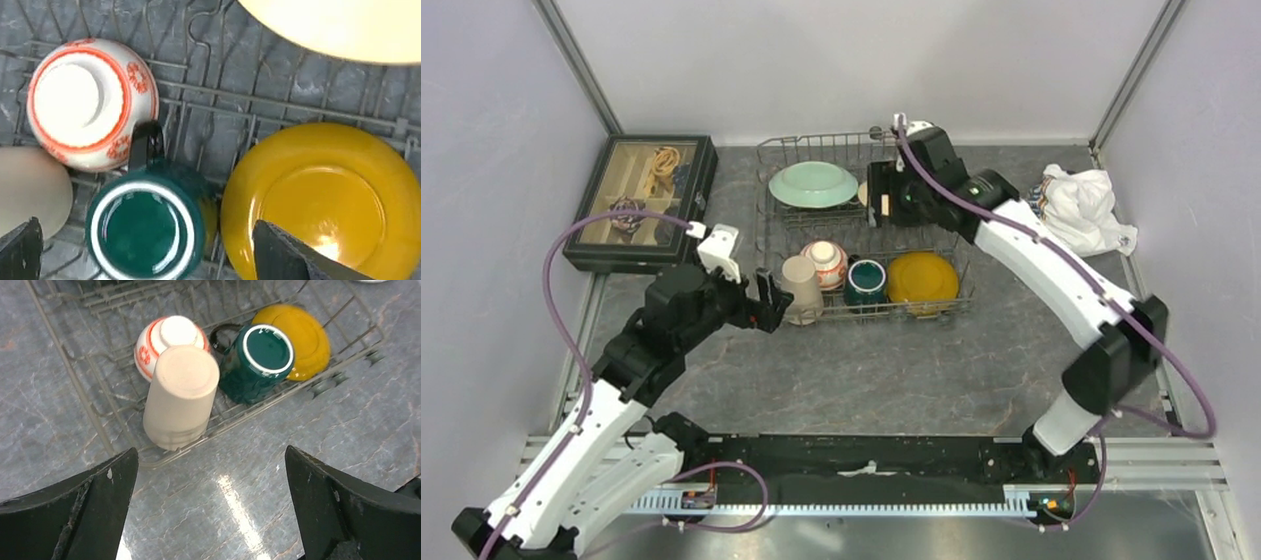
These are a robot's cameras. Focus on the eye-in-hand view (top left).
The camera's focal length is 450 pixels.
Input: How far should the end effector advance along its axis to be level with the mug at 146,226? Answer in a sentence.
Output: For the fingertips to be even with the mug at 146,226, the arm must advance 80 mm.
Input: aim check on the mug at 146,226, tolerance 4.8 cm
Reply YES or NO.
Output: NO
